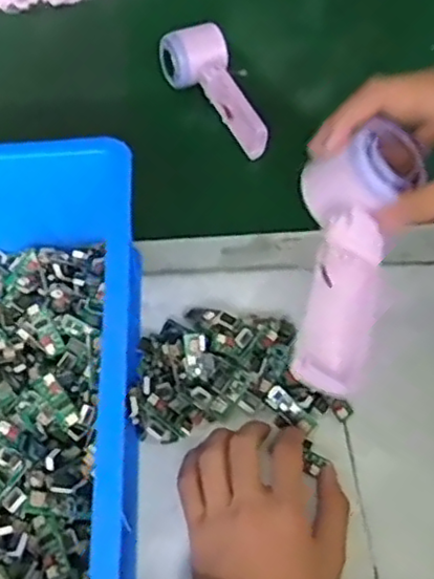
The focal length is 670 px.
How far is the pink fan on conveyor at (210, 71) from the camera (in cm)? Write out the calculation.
Opposite edges: (189, 27), (253, 161)
True size: about 15.0 cm
Apparent size = sqrt((253 - 189)^2 + (161 - 27)^2) = 148 px
Distance from the camera = focal length * true size / apparent size = 670 * 15.0 / 148 = 67.9 cm
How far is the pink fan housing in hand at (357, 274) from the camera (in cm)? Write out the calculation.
Opposite edges: (385, 117), (298, 380)
True size: about 16.5 cm
Apparent size = sqrt((385 - 298)^2 + (380 - 117)^2) = 277 px
Distance from the camera = focal length * true size / apparent size = 670 * 16.5 / 277 = 39.9 cm
